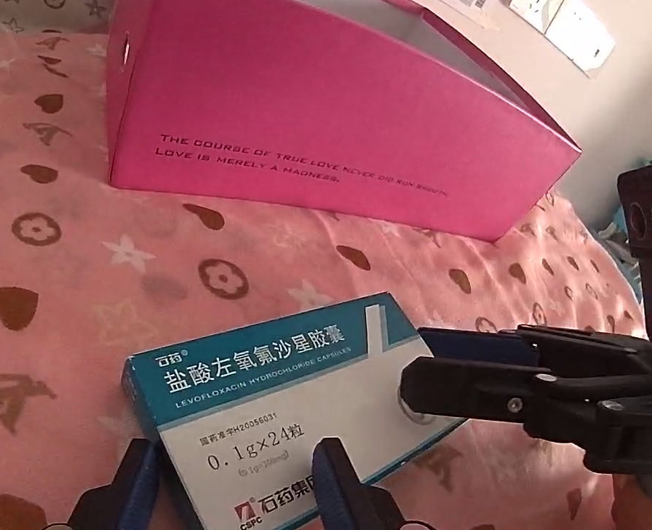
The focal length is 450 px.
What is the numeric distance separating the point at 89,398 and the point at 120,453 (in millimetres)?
21

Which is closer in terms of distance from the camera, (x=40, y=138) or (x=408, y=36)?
(x=40, y=138)

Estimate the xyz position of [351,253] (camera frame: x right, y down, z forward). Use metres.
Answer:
(0.014, -0.006, 0.237)

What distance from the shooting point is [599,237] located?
0.898 meters

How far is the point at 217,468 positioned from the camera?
0.354ft

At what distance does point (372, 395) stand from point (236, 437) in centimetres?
5.4

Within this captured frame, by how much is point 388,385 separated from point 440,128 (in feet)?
0.470

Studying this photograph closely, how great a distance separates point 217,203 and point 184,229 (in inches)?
1.17

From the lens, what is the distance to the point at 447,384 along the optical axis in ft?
0.458

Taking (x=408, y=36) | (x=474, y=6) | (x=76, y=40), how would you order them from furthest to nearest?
(x=474, y=6) → (x=408, y=36) → (x=76, y=40)

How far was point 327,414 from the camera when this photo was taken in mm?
136

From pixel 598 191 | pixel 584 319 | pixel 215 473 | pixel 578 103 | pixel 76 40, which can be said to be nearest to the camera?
pixel 215 473

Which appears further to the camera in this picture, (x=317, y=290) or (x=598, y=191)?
(x=598, y=191)

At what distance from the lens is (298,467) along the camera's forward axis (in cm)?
12.0

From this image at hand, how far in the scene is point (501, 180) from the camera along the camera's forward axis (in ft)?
0.933

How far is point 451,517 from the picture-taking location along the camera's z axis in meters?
0.151

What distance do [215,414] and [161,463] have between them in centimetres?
2.0

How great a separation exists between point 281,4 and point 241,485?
16.6cm

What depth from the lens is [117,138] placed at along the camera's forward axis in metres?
0.175

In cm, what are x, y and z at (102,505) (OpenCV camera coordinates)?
(-4.5, 5.0, 7.5)

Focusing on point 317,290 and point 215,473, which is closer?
point 215,473

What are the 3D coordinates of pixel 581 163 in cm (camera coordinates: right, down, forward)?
(49.7, -20.9, 75.2)

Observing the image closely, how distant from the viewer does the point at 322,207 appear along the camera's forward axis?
252 millimetres
